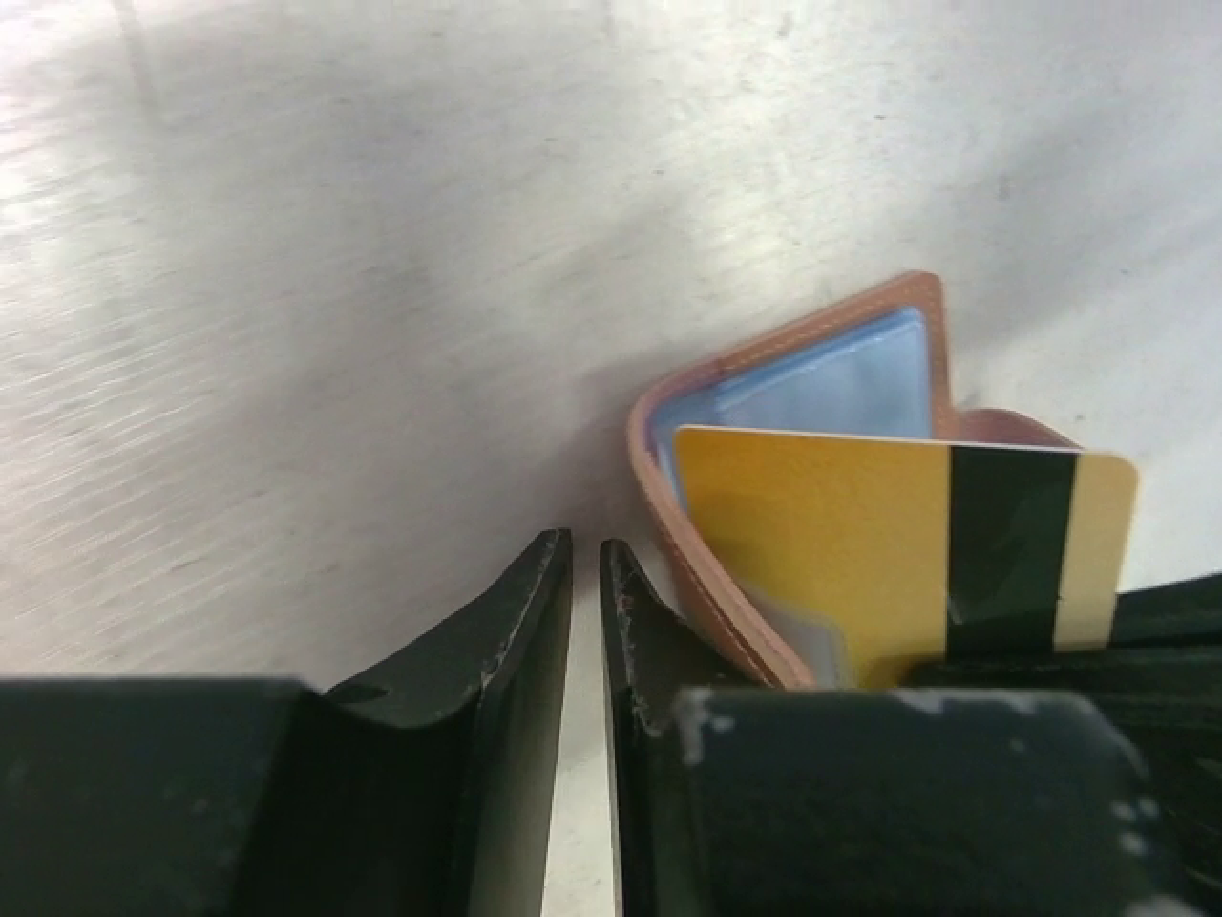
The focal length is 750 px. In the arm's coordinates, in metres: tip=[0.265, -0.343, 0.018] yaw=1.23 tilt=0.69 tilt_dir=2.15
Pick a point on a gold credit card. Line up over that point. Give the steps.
Gold credit card: at (841, 556)
Where the gripper would land: (572, 544)
Offset right in the picture ≈ 0.013 m
Offset up in the picture ≈ 0.023 m
Picture right, in the arm's axes = (cos(yaw), sin(yaw)) = (cos(1.23), sin(1.23)) = (0.334, 0.942)
Picture up, in the arm's axes = (-sin(yaw), cos(yaw)) = (-0.942, 0.334)
Move = offset right · picture right + offset up · picture up = 0.013 · (0.334, 0.942) + 0.023 · (-0.942, 0.334) = (-0.017, 0.020) m
Target = tip + move = (0.265, -0.343) + (-0.017, 0.020) = (0.248, -0.323) m
Length of the move = √((-0.017)² + 0.020²) = 0.026 m
Lined up before the move (within 0.02 m)? 0.026 ≥ 0.02, so no
